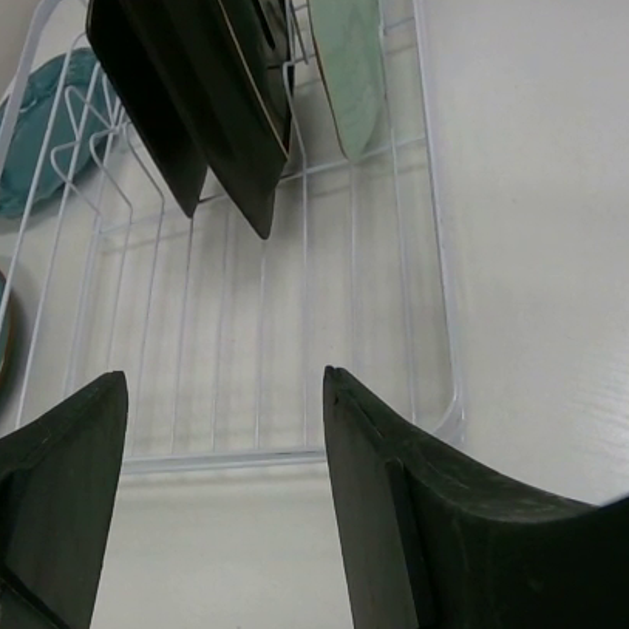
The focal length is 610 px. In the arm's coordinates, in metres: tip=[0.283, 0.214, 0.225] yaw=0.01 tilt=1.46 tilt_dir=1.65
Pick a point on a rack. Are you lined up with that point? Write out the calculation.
Rack: at (223, 323)
Spot straight below the gripper: (439, 536)
Error right in the image ≈ -0.118 m
Error up in the image ≈ 0.151 m
Image right, in the arm's axes = (cos(yaw), sin(yaw)) = (cos(0.01), sin(0.01)) = (1.000, 0.010)
Image up, in the arm's axes = (-sin(yaw), cos(yaw)) = (-0.010, 1.000)
Move = error right · image right + error up · image up = -0.118 · (1.000, 0.010) + 0.151 · (-0.010, 1.000) = (-0.120, 0.150) m
Target = tip + move = (0.283, 0.214) + (-0.120, 0.150) = (0.163, 0.364) m
Distance to move = √((-0.120)² + 0.150²) = 0.192 m
Lined up (within 0.02 m)? 0.192 ≥ 0.02, so no
